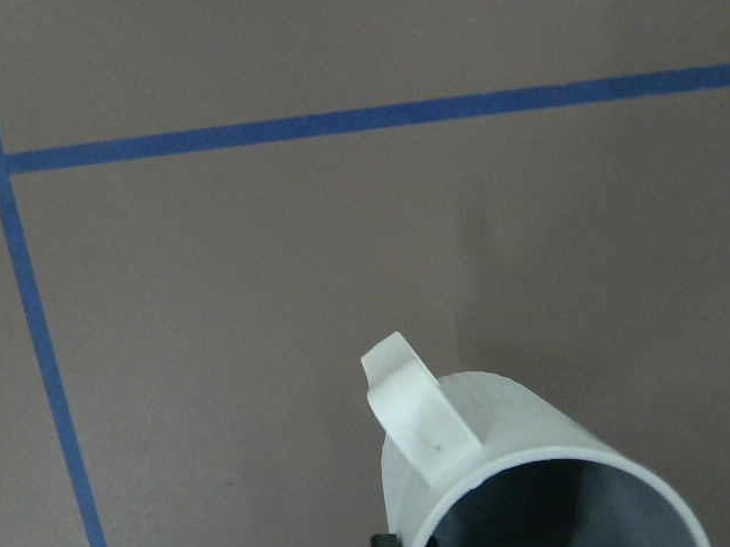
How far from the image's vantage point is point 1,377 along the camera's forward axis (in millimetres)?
286

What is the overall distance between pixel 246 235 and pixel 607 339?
0.183 metres

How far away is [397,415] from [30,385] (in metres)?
0.228

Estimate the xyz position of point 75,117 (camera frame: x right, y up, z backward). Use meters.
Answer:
(-0.136, 0.074, -0.253)

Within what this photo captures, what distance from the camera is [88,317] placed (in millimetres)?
276

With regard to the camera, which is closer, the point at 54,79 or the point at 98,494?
the point at 54,79

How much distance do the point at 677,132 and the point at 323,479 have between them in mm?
243

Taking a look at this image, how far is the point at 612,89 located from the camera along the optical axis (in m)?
0.238

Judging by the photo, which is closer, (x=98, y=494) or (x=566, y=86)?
(x=566, y=86)

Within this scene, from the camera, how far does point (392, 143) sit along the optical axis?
0.814 feet

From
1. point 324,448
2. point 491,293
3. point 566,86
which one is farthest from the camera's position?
point 324,448

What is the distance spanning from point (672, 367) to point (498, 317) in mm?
90

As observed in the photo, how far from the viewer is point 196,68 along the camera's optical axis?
24.6 cm

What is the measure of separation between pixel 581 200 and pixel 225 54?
176 millimetres

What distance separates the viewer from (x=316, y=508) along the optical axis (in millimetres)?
293

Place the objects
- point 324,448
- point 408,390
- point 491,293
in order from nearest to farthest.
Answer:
point 408,390, point 491,293, point 324,448

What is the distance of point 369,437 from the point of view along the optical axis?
28.2 centimetres

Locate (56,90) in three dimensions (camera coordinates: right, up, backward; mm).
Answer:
(-144, 85, -251)

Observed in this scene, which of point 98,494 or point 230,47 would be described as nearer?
point 230,47

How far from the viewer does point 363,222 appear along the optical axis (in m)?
0.257

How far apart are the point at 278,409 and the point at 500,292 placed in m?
0.129

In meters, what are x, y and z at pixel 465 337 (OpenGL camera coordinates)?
(0.050, -0.032, -0.267)

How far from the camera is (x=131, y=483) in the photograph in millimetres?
296
